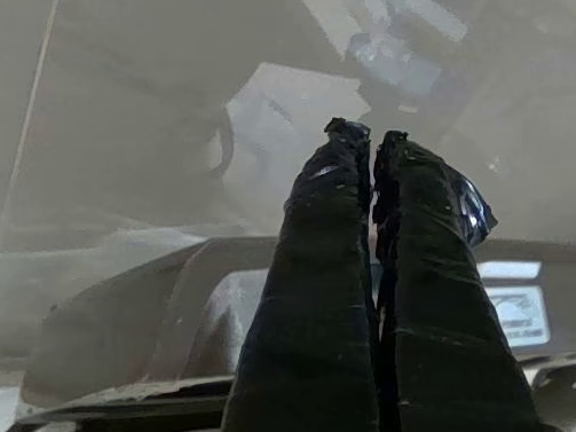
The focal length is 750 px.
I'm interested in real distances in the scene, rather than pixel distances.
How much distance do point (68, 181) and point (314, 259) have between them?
0.42 metres

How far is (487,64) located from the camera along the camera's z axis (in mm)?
568

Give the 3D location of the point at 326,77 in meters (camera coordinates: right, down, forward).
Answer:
(0.028, -0.097, 0.522)

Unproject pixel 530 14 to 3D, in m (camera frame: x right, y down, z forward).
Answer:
(0.180, -0.149, 0.547)

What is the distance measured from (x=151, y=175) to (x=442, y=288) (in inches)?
17.24

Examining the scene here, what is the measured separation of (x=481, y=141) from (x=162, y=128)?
279 mm

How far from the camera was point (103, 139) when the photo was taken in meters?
0.49

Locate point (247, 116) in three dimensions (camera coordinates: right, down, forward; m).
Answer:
(-0.027, -0.069, 0.521)

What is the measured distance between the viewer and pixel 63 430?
445mm

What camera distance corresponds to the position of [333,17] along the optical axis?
1.600ft

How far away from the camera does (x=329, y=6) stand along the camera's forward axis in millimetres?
480

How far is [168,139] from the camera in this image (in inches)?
20.05

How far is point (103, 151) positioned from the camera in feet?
1.63

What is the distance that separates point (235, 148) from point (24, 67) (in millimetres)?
159

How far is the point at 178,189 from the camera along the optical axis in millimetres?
545

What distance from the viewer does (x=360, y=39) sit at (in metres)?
0.51

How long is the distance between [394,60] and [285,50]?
8.6cm
